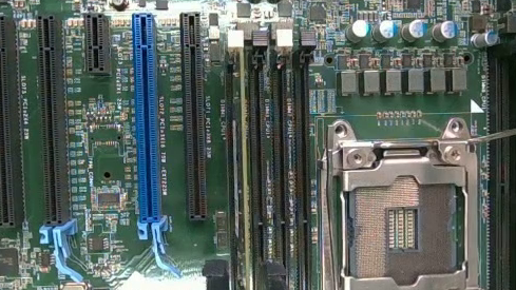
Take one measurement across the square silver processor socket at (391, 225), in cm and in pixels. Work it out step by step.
Real size ~ 7.4 cm
Opposite edges: (326, 227), (477, 224)
Size in the image = sqrt((477 - 326)**2 + (227 - 224)**2) = 151 px
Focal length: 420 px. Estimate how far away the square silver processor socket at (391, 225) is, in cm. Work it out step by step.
Depth = focal length * real size / size in the image = 420 * 7.4 / 151 = 20.6 cm
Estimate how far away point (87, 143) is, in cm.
18.5
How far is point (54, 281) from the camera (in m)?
0.186
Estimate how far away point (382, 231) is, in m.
0.192
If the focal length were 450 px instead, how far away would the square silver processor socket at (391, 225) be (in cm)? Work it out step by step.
Depth = focal length * real size / size in the image = 450 * 7.4 / 151 = 22.1 cm
